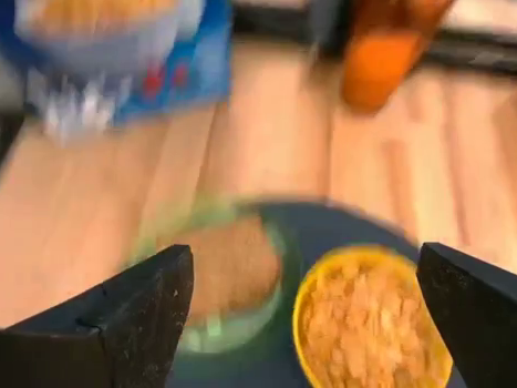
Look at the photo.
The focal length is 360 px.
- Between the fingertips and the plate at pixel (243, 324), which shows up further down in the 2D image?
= the plate at pixel (243, 324)
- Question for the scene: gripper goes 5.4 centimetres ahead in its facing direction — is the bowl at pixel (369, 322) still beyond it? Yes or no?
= yes
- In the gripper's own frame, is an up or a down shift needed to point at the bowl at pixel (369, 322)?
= down
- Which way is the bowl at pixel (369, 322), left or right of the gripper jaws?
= right
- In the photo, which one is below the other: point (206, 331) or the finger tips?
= point (206, 331)
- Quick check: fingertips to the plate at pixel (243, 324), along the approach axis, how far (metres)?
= 0.145
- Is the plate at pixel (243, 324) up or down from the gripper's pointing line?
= down
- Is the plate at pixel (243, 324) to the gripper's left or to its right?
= left
